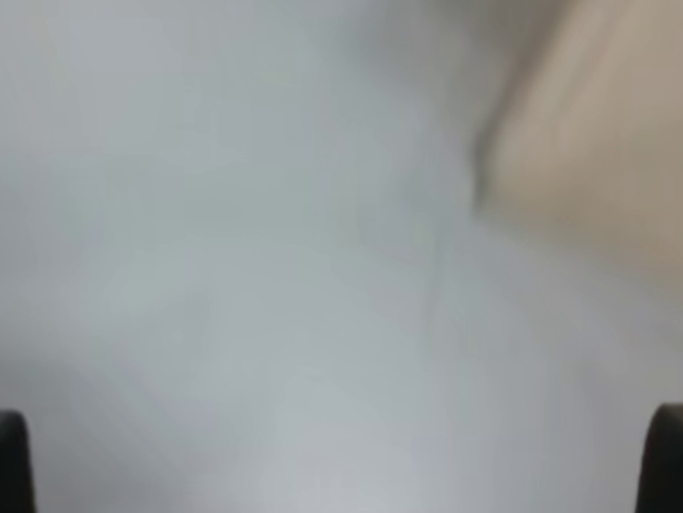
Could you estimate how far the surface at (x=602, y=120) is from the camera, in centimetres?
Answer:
Roughly 31.5 centimetres from the viewpoint.
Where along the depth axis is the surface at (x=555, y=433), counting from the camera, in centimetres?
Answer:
The depth is 35.4 centimetres.
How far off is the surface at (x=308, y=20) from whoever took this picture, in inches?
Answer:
Somewhere near 12.0 inches.
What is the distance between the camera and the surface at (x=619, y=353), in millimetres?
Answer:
Its depth is about 344 millimetres.
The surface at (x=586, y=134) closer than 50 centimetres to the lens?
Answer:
yes
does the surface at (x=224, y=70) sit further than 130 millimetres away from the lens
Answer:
yes
